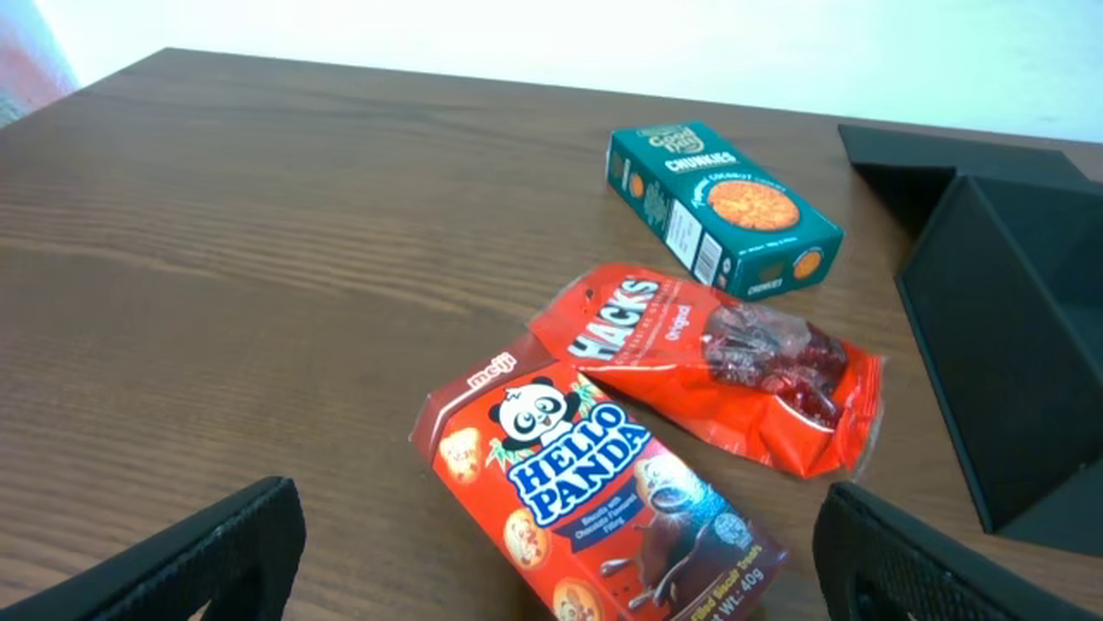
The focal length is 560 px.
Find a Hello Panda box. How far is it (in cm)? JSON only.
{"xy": [623, 537], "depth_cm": 19.3}
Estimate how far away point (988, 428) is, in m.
0.255
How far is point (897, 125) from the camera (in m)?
0.546
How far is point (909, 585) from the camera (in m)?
0.071
